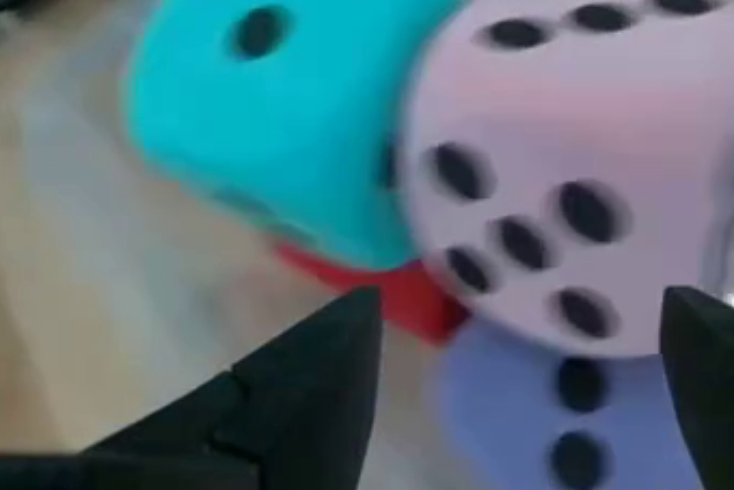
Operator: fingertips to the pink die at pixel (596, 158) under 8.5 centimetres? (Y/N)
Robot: Y
